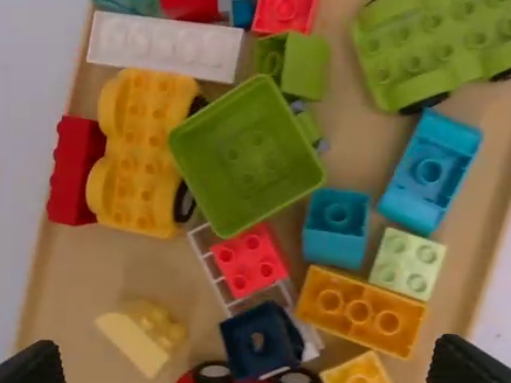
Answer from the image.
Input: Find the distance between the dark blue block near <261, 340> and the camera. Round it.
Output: ~25 cm
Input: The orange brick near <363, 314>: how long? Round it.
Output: ~6 cm
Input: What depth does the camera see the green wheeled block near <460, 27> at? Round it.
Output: ~23 cm
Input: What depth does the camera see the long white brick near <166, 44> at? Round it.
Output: ~28 cm
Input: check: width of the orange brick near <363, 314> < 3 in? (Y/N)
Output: Y
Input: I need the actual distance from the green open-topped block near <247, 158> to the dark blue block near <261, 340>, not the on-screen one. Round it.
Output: ~10 cm
